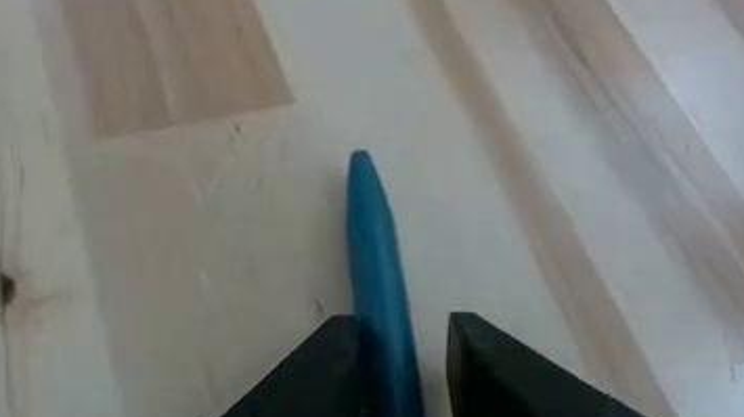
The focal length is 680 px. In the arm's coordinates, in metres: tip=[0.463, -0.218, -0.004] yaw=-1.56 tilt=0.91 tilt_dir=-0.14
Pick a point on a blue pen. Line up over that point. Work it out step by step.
Blue pen: at (369, 231)
Spot straight below the gripper: (396, 344)
Error right in the picture ≈ -0.006 m
Error up in the picture ≈ 0.014 m
Picture right, in the arm's axes = (cos(yaw), sin(yaw)) = (cos(-1.56), sin(-1.56)) = (0.011, -1.000)
Picture up, in the arm's axes = (-sin(yaw), cos(yaw)) = (1.000, 0.011)
Move = error right × picture right + error up × picture up = -0.006 × (0.011, -1.000) + 0.014 × (1.000, 0.011) = (0.014, 0.006) m
New position = tip + move = (0.463, -0.218) + (0.014, 0.006) = (0.477, -0.212) m
Distance to move = √(0.014² + 0.006²) = 0.015 m
Lined up already (within 0.02 m)? 0.015 < 0.02, so yes
